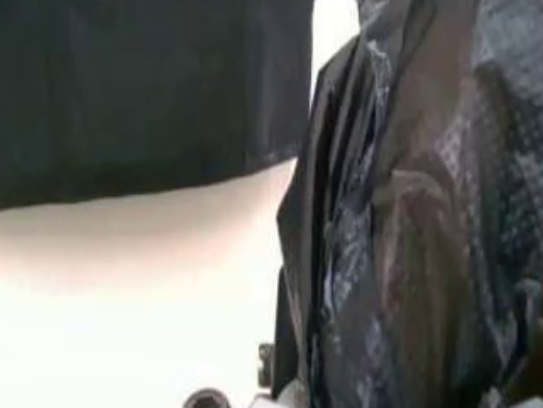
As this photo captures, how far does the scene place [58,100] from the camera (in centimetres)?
37.2

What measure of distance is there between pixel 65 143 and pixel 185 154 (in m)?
0.09

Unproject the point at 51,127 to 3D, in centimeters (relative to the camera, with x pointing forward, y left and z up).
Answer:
(37.6, 14.5, 3.7)

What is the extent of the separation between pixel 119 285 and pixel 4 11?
0.615 ft

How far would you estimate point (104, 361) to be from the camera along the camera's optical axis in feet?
1.57

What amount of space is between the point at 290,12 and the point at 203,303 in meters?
0.21

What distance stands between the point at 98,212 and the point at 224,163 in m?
0.10

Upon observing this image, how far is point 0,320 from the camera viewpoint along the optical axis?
16.47 inches

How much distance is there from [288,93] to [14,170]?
216 millimetres

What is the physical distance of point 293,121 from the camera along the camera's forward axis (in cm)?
48.1

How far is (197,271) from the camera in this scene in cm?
50.8

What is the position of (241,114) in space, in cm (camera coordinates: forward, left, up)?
(44.4, 2.3, 5.3)

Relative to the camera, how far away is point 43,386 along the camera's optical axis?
1.480ft

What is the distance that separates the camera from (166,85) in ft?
1.33

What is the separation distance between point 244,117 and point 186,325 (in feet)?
0.55

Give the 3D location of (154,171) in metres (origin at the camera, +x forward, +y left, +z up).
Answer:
(0.416, 0.086, 0.017)

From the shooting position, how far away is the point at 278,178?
0.53 m

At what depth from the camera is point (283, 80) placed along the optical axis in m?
0.46
